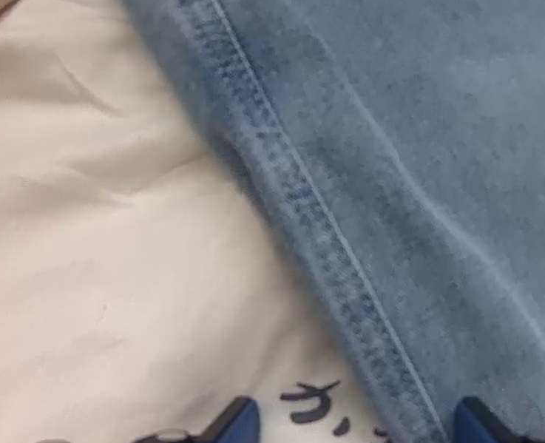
### So how far away from us is the cream quilt at (5, 174) in this picture? Use a full sentence.
The cream quilt at (5, 174) lies at roughly 16.4cm from the camera.

### How far back from the lens is the spot at pixel (287, 356)? Use a full sentence.
The spot at pixel (287, 356) lies at roughly 16.3cm from the camera.

### Length of the straight line joining the cream quilt at (5, 174) and the spot at pixel (280, 421)? Use a full sentence.
In the real scene, the cream quilt at (5, 174) and the spot at pixel (280, 421) are separated by 11.8cm, point to point.

### Using depth, how far is the spot at pixel (255, 408) from the spot at pixel (316, 213)? Use a full sentence.
The spot at pixel (255, 408) and the spot at pixel (316, 213) are 5.8cm apart.

### How far off is the spot at pixel (280, 421) from whoever took this picture? Use a full sentence.
The z-distance from the camera to the spot at pixel (280, 421) is 15.7cm.

